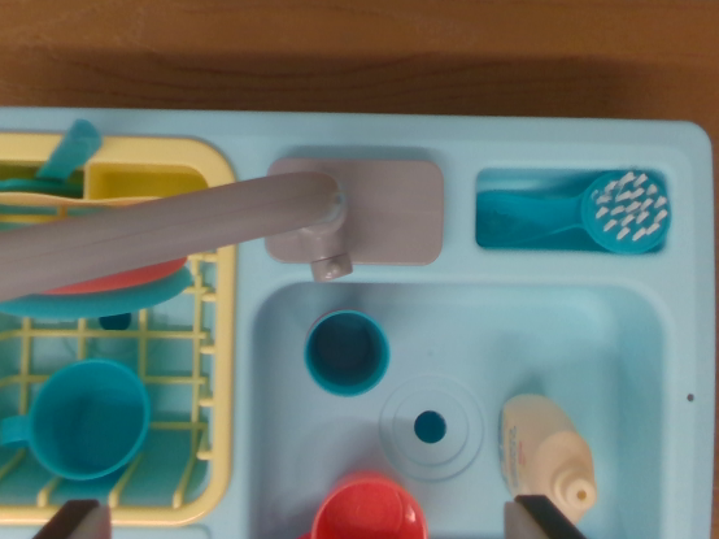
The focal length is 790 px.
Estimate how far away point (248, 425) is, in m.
0.383
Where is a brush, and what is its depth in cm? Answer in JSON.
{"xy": [615, 212], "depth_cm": 37.5}
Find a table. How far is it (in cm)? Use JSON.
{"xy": [304, 3], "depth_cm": 48.7}
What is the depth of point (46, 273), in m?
0.205
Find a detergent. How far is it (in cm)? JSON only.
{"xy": [543, 451], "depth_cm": 36.8}
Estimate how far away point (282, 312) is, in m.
0.434
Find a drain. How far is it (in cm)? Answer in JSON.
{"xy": [428, 425], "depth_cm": 44.6}
